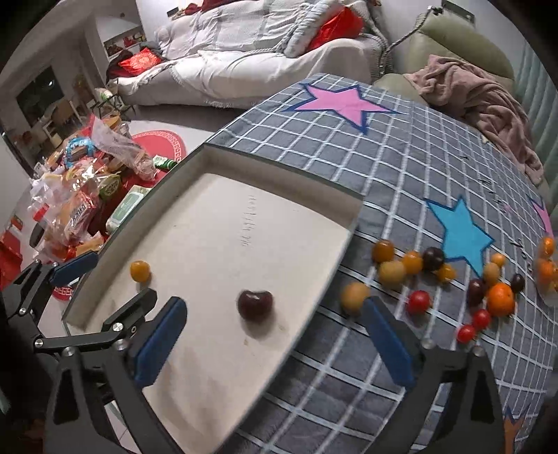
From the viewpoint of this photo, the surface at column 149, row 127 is 1549 mm away.
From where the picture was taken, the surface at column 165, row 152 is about 643 mm away.
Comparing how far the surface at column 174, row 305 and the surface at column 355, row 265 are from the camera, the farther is the surface at column 355, row 265.
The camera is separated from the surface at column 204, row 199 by 240 mm.
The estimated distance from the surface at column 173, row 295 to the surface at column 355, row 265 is 174 mm.
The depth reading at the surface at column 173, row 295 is 183 mm.
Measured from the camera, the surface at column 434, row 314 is 153 mm away.
